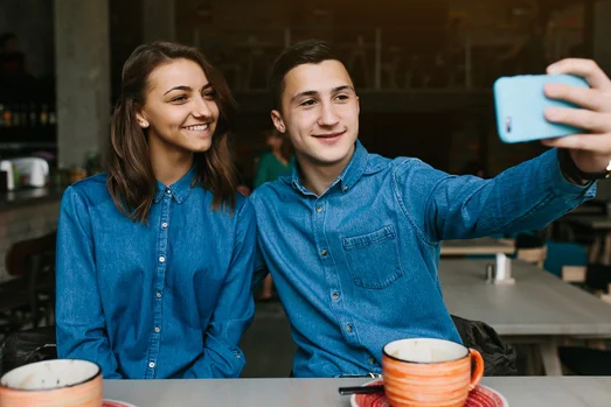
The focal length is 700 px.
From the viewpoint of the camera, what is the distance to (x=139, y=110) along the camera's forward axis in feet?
5.97

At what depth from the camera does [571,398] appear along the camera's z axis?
1149mm

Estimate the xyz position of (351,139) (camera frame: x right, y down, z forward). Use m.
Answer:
(0.11, -0.16, 1.70)

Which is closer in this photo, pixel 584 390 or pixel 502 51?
pixel 584 390

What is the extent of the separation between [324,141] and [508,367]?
2.45ft

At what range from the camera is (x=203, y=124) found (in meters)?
1.77

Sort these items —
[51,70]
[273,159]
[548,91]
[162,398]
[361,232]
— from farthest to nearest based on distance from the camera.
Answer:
[51,70] → [273,159] → [361,232] → [162,398] → [548,91]

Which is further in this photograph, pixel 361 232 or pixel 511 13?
pixel 511 13

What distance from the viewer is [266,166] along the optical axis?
6.73 metres

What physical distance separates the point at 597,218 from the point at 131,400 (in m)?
7.51

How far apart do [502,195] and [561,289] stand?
6.32ft

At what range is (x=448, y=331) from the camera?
1685 millimetres

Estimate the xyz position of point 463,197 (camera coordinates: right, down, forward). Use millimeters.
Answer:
(341, -13, 1514)

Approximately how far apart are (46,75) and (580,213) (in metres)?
9.04

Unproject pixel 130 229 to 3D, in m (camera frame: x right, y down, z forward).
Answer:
(-0.42, 0.06, 1.70)

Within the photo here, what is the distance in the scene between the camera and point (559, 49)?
12.2 m

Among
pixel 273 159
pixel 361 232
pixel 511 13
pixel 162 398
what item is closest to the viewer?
pixel 162 398

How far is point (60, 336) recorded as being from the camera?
5.34ft

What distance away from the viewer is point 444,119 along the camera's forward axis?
1405 centimetres

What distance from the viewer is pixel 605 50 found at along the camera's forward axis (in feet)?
38.1

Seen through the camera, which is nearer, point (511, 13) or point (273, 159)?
point (273, 159)

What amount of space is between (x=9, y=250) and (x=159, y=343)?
113 inches

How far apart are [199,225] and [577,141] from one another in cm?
101
